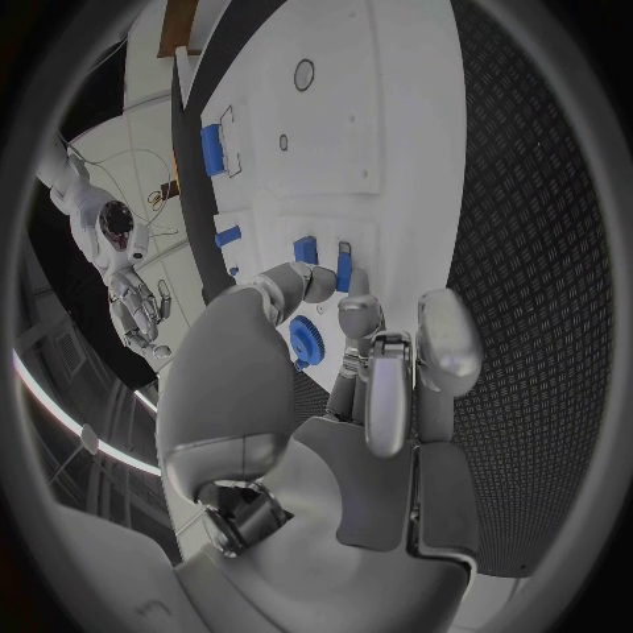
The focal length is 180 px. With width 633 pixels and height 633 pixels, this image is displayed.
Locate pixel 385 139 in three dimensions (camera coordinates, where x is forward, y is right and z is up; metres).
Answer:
(0.085, 0.040, 0.088)

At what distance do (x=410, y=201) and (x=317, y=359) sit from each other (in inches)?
6.84

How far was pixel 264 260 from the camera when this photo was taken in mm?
239

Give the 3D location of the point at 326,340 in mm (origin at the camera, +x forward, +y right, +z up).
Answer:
(215, 8, -23)

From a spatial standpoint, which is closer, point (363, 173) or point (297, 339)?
point (363, 173)

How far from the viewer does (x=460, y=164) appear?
66 millimetres

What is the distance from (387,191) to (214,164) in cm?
23.9

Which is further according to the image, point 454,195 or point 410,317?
point 410,317

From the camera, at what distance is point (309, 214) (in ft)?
0.492

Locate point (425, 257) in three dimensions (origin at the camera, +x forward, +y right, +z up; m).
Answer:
(0.104, 0.070, 0.031)

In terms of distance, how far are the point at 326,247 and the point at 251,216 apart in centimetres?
13.5

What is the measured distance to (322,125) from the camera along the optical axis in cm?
10.0

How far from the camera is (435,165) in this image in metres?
0.076

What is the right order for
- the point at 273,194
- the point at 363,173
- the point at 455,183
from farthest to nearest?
the point at 273,194, the point at 363,173, the point at 455,183

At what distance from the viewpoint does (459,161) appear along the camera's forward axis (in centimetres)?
6.6

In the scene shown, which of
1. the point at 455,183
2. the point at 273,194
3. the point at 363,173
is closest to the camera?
the point at 455,183

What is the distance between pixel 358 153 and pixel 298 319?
0.161 metres

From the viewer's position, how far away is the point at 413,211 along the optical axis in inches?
3.79

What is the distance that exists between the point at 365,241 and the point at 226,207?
0.271 metres

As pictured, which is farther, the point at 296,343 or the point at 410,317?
the point at 296,343

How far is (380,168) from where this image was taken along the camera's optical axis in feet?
0.308

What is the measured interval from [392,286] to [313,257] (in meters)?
0.069

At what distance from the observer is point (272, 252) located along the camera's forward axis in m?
0.217
